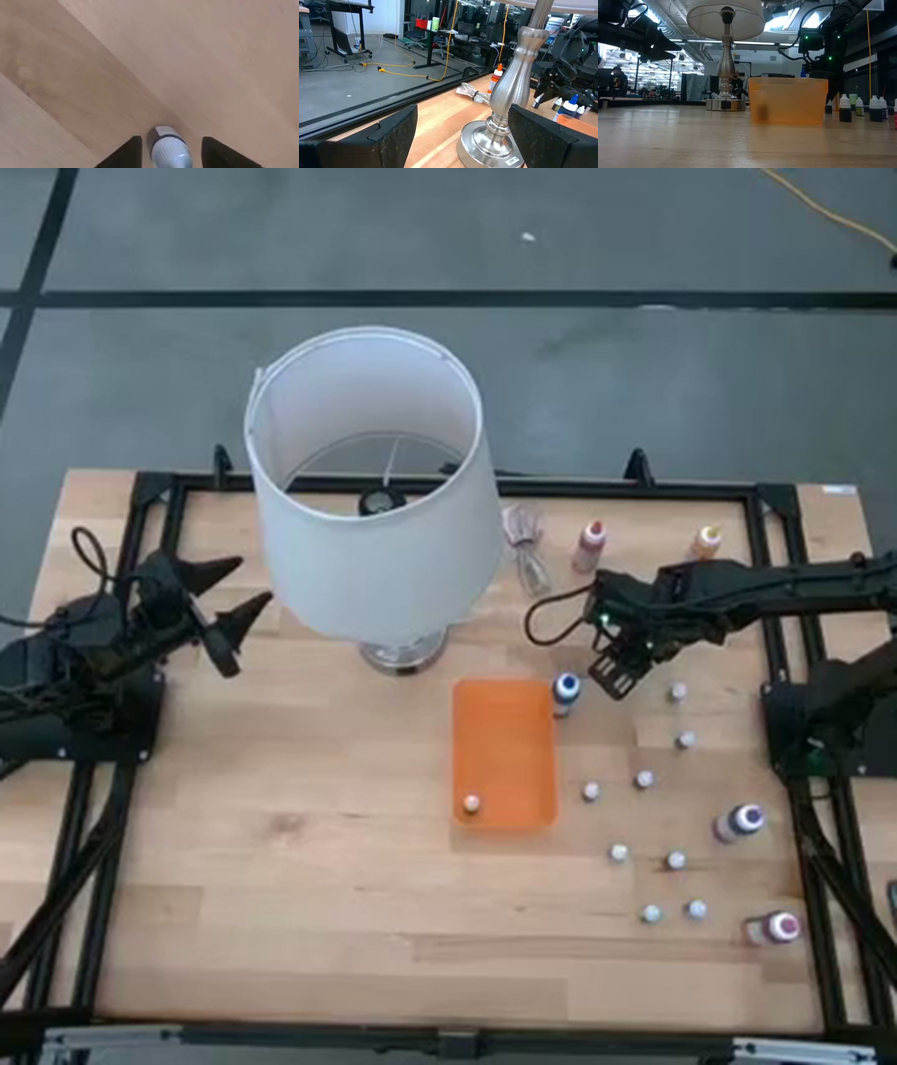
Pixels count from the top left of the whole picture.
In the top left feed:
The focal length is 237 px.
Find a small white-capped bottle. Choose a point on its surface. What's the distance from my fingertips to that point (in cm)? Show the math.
Where the fingertips would meet: pixel (175, 152), depth ~ 10.9 cm
Small white-capped bottle: pixel (169, 154), depth ~ 11.4 cm
Forward = object depth - fingertip depth = 11.4 - 10.9 = 0.5 cm
Right of the fingertips ~ -0.2 cm
Down from the fingertips ~ 0.2 cm
Straight-line distance = sqrt(forward**2 + right**2 + down**2) = sqrt(0.5**2 + (-0.2)**2 + 0.2**2) = 0.6 cm
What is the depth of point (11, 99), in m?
0.126
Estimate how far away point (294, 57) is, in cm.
14.0
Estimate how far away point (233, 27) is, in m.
0.133
